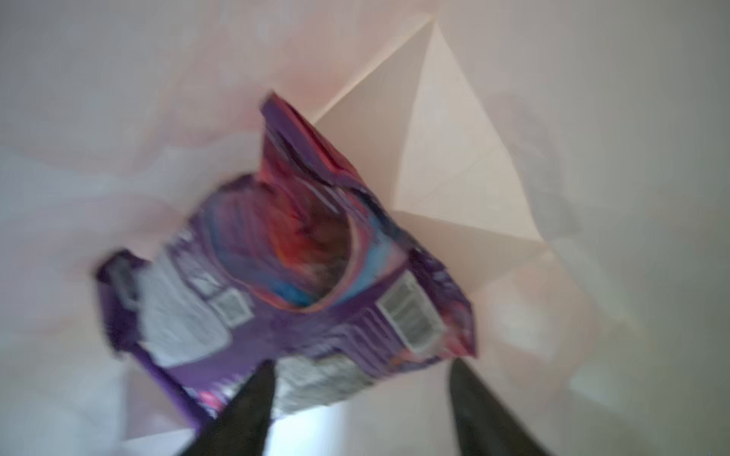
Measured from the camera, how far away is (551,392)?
0.132 metres

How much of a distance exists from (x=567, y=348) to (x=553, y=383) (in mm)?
20

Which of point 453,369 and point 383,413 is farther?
point 383,413

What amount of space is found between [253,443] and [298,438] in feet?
0.315

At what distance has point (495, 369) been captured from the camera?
0.474 feet

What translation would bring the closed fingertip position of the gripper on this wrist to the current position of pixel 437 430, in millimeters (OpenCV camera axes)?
(40, 53, 42)

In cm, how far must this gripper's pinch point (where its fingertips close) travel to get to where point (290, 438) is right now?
10.1

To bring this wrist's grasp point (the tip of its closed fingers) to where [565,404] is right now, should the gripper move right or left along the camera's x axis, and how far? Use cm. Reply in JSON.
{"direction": "right", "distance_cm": 10.2}

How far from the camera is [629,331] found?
0.449ft

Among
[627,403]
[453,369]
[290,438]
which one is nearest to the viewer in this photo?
[453,369]

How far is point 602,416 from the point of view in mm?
121

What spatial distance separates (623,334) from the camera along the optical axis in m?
0.137

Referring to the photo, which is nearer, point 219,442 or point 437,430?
point 219,442

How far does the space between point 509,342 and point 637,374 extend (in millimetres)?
56

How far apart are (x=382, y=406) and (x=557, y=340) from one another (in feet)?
0.346

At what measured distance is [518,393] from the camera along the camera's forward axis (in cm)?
13.6

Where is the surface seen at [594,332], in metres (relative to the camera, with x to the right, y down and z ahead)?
(0.127, 0.056, 0.141)

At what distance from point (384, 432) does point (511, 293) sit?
110 mm

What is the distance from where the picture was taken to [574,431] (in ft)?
0.397

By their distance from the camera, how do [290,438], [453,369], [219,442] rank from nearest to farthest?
[219,442] → [453,369] → [290,438]

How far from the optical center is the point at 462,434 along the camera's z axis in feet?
0.271

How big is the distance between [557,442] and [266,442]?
0.132 meters

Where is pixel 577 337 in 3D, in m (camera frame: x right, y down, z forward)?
(0.119, 0.059, 0.142)

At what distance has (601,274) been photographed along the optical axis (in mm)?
157

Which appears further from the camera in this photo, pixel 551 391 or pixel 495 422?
pixel 551 391

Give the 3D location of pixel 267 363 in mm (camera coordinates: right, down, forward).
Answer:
(-33, 45, 88)

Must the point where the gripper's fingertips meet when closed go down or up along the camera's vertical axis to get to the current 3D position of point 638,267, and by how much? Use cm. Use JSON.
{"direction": "up", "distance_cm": 2.6}
